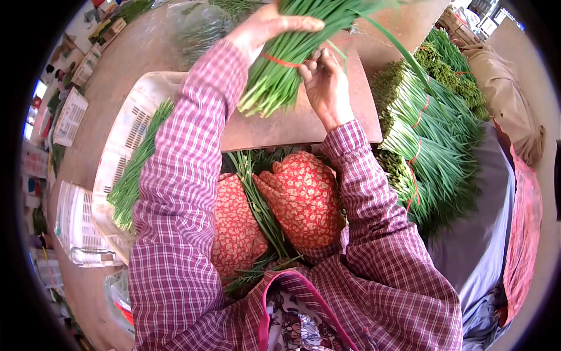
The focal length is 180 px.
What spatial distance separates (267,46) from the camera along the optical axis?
0.683 feet

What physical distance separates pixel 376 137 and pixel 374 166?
0.498 feet

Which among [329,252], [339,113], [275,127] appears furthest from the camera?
[275,127]

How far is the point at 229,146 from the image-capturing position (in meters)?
0.404

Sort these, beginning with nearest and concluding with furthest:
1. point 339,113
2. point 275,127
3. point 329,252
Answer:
point 339,113
point 329,252
point 275,127

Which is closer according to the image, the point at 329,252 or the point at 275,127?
the point at 329,252

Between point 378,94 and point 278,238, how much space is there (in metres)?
0.648

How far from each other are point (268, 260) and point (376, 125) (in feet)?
1.394

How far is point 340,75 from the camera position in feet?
0.741

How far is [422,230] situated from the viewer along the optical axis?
547mm

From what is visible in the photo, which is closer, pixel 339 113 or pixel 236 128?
pixel 339 113

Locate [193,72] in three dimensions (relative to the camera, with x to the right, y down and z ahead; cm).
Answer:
(-11.5, -12.4, 15.3)

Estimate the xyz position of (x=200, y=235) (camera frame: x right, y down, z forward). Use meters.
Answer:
(-0.129, 0.074, 0.216)

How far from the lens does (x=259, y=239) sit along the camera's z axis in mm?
417

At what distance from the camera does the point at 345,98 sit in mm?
243

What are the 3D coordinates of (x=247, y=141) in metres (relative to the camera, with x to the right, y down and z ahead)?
(-0.108, -0.093, 0.398)

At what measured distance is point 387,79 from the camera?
1.867 ft

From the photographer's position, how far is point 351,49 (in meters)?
0.427

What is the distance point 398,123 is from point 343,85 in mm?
240

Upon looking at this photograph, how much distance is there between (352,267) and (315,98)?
0.286 meters

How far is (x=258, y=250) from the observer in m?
0.399

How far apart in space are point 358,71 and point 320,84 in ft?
0.829
